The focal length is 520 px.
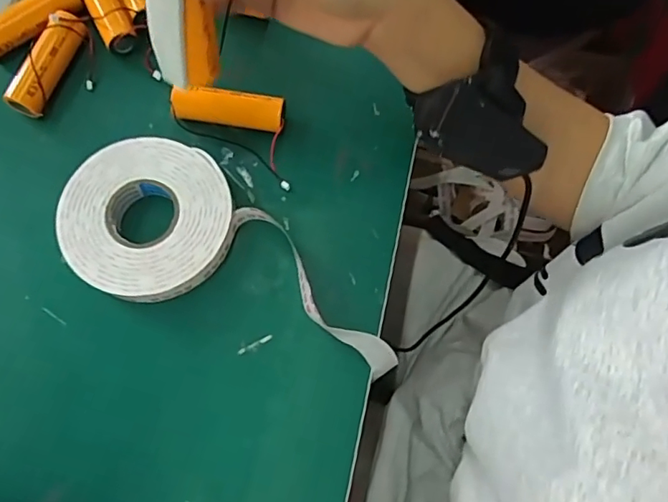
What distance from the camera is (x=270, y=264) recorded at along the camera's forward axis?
32.5 cm

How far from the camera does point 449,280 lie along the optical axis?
543 mm

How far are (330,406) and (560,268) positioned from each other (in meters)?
0.17

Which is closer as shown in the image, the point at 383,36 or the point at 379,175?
the point at 383,36

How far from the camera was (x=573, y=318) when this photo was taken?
0.25 meters

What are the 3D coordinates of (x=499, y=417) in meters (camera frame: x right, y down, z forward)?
(0.081, 0.082, 0.259)

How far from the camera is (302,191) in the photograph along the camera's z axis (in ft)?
1.11

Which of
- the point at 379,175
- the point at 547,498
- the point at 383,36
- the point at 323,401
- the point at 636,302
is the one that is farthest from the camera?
the point at 379,175

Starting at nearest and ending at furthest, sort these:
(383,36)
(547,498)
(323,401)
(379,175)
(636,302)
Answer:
(547,498) < (636,302) < (383,36) < (323,401) < (379,175)

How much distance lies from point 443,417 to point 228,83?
0.29m

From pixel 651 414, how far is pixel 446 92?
163 mm

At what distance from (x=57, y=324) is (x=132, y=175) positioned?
99mm

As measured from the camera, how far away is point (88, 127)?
35.5 cm

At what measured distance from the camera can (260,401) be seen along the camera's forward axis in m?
0.31

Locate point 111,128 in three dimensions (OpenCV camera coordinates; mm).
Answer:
(-150, -82, 354)

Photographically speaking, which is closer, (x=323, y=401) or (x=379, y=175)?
(x=323, y=401)

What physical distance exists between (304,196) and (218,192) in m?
0.06

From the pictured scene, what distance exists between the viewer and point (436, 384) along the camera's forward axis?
0.41 metres

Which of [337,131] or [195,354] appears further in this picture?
[337,131]

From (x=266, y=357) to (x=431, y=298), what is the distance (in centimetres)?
27.2

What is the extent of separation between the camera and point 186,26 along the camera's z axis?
0.23 metres

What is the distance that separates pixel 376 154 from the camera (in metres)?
0.35

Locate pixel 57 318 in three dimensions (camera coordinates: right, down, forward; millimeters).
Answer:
(-165, 40, 313)
